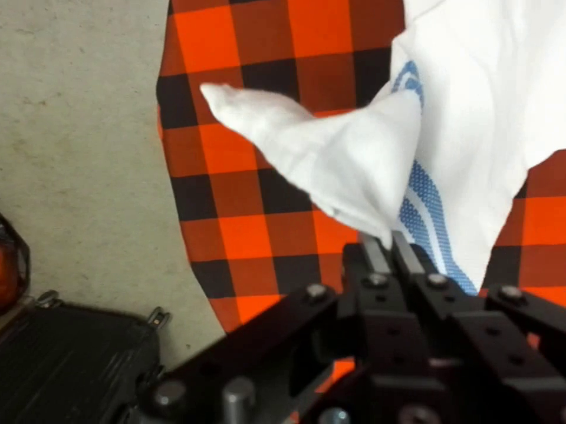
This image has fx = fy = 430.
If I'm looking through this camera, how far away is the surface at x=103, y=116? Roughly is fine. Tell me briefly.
Maybe 1146 millimeters.
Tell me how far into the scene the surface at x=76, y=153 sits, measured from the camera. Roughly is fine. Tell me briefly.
Looks like 1203 millimeters.
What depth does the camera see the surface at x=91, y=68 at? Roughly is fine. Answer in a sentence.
The depth is 1097 millimeters.
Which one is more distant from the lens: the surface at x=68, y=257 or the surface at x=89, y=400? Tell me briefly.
The surface at x=68, y=257.
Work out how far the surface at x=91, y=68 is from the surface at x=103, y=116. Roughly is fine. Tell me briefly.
roughly 121 millimeters
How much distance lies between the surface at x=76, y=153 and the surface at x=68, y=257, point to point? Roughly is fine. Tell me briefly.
Estimated: 349 millimeters.
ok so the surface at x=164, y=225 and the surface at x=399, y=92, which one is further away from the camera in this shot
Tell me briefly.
The surface at x=164, y=225, by depth.
